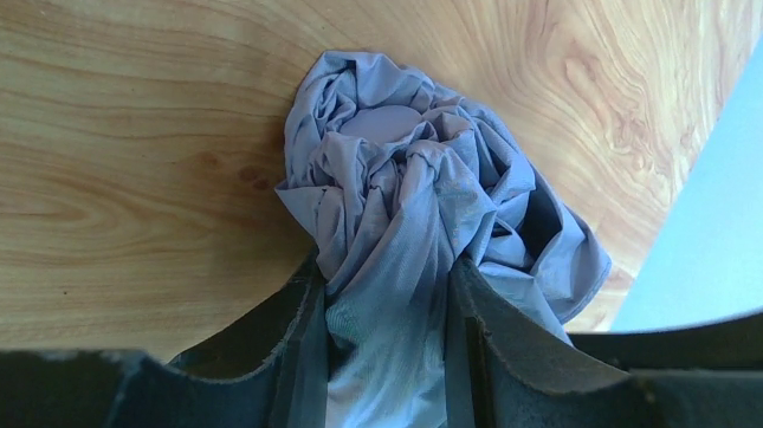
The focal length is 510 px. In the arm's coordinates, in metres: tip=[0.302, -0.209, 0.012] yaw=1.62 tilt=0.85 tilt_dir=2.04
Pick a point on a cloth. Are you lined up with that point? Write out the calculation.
Cloth: pixel (414, 190)
Spot straight below the gripper: (347, 230)
Offset right in the image ≈ -0.009 m, ignoring height (the point only appears right of the landing spot because of the viewpoint)
Offset up in the image ≈ 0.034 m
Image right, in the arm's axes = (cos(yaw), sin(yaw)) = (cos(1.62), sin(1.62)) = (-0.049, 0.999)
Image up, in the arm's axes = (-sin(yaw), cos(yaw)) = (-0.999, -0.049)
Move = offset right · image right + offset up · image up = -0.009 · (-0.049, 0.999) + 0.034 · (-0.999, -0.049) = (-0.034, -0.011) m
Goal = tip + move = (0.302, -0.209) + (-0.034, -0.011) = (0.268, -0.220) m
Length of the move = √((-0.034)² + (-0.011)²) = 0.036 m
Lined up (within 0.02 m)? 0.036 ≥ 0.02, so no
